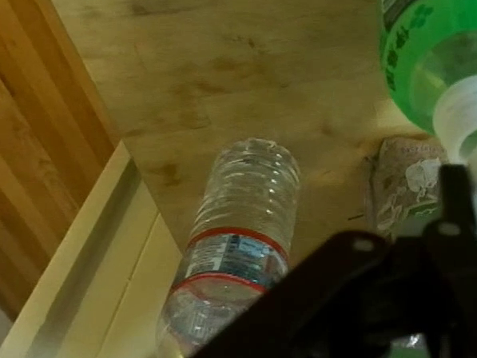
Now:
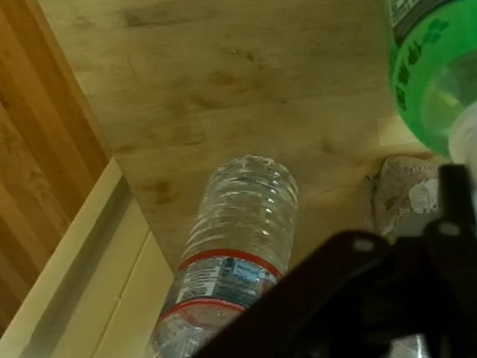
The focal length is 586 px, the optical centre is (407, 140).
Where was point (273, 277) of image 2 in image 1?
[277, 254]
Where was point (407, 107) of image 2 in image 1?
[396, 88]
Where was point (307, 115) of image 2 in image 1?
[307, 99]
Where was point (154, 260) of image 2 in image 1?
[163, 242]
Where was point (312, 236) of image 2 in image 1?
[314, 216]
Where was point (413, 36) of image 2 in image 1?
[401, 21]
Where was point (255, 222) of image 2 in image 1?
[258, 202]
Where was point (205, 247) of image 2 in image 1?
[212, 225]
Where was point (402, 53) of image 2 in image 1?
[391, 37]
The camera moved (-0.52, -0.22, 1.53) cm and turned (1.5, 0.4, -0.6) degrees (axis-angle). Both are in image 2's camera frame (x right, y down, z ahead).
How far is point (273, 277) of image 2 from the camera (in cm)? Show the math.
In image 1: (277, 254)
Lens distortion: small
Corrected for the turn = (277, 254) rotated by (-1.5, -0.4, 0.6) degrees = (271, 269)
Parallax in y = 269 - 277 = -8 px, too small to triangulate
Depth by eye ≈ 33.1 cm
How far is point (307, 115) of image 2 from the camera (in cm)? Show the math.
In image 1: (307, 99)
Lens distortion: small
Corrected for the turn = (307, 99) rotated by (-1.5, -0.4, 0.6) degrees = (303, 113)
Parallax in x = 303 - 307 = -4 px, too small to triangulate
Depth by eye ≈ 38.9 cm
